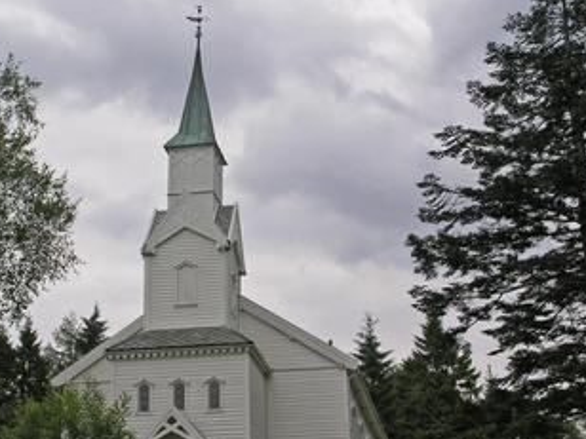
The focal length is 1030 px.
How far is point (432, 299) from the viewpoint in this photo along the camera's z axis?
26.1m

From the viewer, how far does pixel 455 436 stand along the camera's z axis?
52468mm

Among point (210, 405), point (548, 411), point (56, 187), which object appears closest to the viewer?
point (56, 187)

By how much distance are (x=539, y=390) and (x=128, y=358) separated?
13.7m

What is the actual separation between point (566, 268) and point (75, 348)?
4605 centimetres

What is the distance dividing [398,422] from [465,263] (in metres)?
29.6

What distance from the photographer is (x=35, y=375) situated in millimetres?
53800

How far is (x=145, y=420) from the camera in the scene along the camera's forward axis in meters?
32.1

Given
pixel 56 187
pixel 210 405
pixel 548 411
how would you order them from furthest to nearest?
pixel 210 405 → pixel 548 411 → pixel 56 187

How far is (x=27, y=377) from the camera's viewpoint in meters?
53.4

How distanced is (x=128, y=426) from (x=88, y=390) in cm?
682

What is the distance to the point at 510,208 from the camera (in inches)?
1017

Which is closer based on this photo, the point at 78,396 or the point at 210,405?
the point at 78,396

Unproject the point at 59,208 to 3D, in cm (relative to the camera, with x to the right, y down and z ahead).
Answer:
(-347, -17, 1511)

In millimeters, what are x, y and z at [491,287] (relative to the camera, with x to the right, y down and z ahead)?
(4919, 1698, 25779)

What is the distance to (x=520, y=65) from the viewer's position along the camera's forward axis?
88.4 ft

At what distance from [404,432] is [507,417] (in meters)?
29.1

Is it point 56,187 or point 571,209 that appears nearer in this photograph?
point 56,187

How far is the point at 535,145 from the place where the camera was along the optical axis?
84.4 ft

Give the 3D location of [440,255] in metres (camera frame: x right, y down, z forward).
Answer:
(3.72, 0.91, 26.24)

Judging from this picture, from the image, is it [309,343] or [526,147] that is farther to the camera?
[309,343]

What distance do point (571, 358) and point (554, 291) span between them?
5.29 ft

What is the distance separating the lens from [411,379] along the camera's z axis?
56.7m
